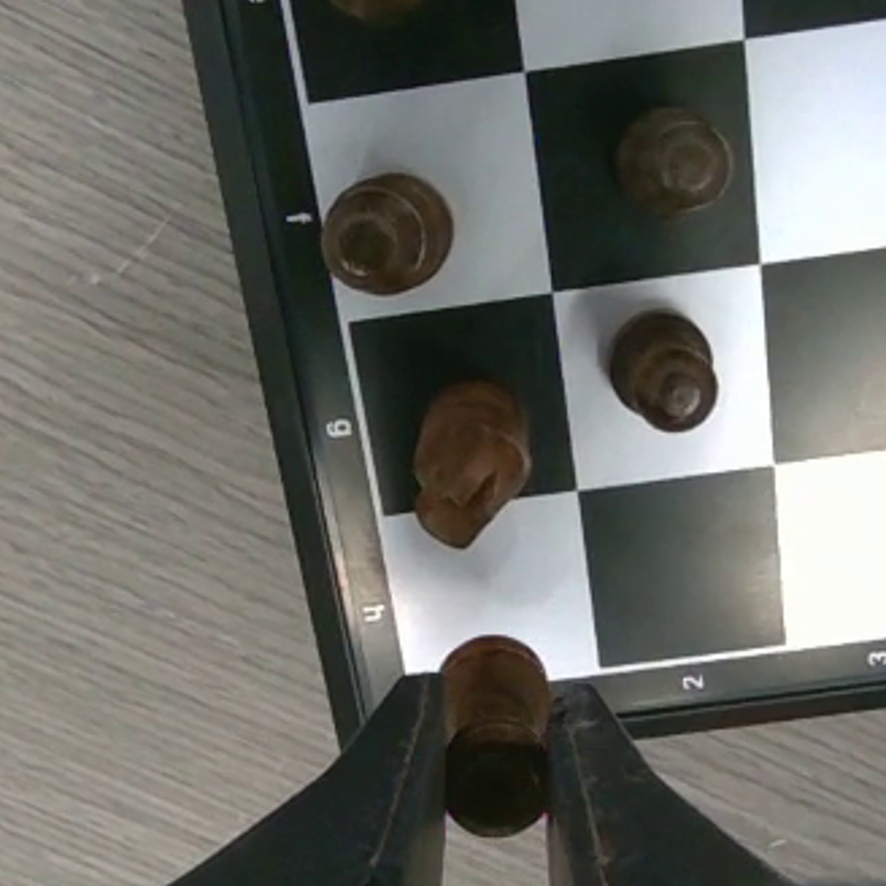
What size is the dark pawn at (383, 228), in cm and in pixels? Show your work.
Actual size ~ 1.6 cm
Edges: (360, 182), (413, 288)
Apparent size = sqrt((413 - 360)**2 + (288 - 182)**2) = 119 px
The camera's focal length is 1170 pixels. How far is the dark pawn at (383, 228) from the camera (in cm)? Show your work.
Depth = focal length * actual size / apparent size = 1170 * 1.6 / 119 = 15.7 cm
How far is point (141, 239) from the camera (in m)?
0.191
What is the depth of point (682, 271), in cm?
17.6
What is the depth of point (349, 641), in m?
0.198
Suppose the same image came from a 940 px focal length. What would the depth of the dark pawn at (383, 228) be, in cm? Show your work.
Depth = focal length * actual size / apparent size = 940 * 1.6 / 119 = 12.6 cm
